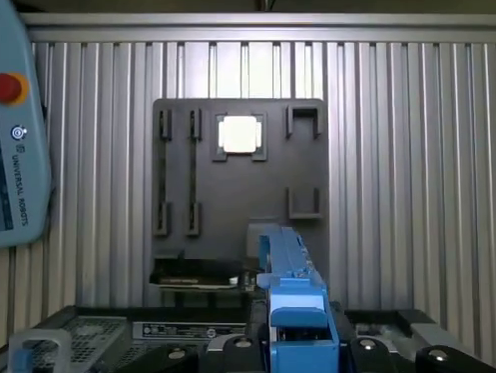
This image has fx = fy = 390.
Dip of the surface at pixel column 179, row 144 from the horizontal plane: 3 deg
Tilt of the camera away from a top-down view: 1 deg
